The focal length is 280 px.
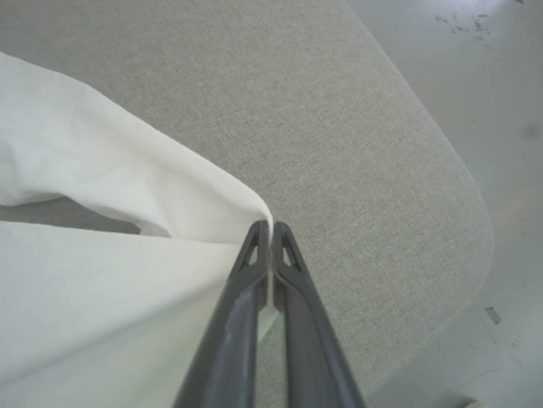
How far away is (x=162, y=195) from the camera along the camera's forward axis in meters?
0.15

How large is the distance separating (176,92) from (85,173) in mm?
82

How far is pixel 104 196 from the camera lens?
5.55 inches

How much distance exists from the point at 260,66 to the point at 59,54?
143mm

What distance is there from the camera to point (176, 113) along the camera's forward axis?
182mm

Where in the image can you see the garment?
(82, 280)

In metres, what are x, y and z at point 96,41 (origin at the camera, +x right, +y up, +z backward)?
(-0.124, 0.116, -0.188)

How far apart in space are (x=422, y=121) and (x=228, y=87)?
155 mm

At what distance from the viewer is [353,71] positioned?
0.23 m

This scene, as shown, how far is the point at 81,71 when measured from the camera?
0.604 ft

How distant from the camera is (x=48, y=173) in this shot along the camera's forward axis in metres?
0.14

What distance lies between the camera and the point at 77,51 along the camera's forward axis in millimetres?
186

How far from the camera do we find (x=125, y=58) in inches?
7.38

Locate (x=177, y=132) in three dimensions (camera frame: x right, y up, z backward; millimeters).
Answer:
(-62, 47, -180)

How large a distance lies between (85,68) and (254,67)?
11.8 cm
